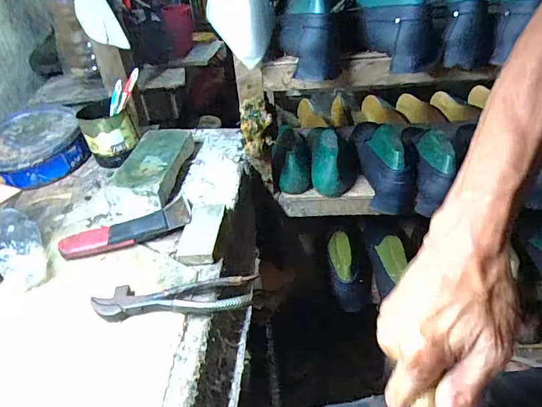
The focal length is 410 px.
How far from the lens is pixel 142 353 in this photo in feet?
1.408

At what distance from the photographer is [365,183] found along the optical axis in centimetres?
78.0

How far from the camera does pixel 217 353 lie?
47.0 cm

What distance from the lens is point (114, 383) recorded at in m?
0.407

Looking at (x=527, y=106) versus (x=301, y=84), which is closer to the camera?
(x=527, y=106)

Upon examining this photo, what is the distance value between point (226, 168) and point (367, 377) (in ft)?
2.022

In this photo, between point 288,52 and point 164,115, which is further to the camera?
point 164,115

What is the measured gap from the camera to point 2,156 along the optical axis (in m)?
0.695

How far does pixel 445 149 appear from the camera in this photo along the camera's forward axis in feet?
2.232

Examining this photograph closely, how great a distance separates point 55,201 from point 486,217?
63.0 centimetres

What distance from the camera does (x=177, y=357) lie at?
422mm

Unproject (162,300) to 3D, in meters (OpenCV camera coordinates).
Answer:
(-0.124, 0.111, 0.468)

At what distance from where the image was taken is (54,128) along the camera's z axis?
754mm

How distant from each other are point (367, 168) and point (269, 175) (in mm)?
197

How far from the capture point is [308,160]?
0.781 m

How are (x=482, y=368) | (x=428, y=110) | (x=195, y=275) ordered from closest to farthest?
1. (x=482, y=368)
2. (x=195, y=275)
3. (x=428, y=110)

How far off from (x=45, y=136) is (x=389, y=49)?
1.986 ft

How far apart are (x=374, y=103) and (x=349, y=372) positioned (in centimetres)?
75.3

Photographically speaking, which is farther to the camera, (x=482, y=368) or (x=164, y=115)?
(x=164, y=115)

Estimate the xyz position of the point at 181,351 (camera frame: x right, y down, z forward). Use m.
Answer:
(-0.094, 0.153, 0.427)

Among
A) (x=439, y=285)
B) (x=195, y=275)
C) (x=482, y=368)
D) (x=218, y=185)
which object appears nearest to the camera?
(x=482, y=368)

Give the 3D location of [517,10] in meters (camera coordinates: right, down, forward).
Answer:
(0.327, -0.256, 0.545)

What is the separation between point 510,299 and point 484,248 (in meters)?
0.037
